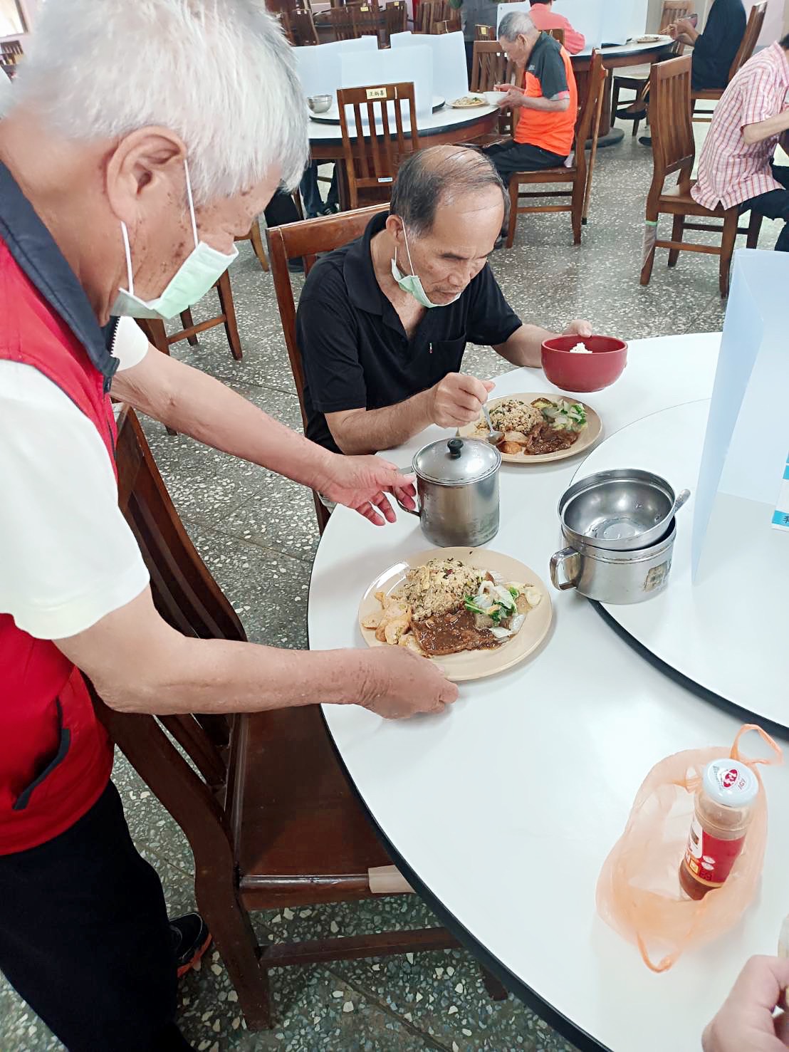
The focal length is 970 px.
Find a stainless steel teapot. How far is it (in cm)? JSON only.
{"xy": [458, 491], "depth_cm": 132.0}
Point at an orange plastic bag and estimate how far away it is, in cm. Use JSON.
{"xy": [660, 858], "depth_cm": 96.4}
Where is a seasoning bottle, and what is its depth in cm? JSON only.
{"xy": [718, 826], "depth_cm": 87.8}
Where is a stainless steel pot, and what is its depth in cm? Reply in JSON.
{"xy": [619, 509], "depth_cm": 132.6}
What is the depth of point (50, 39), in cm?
88.1
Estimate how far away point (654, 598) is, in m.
1.24
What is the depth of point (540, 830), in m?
1.00
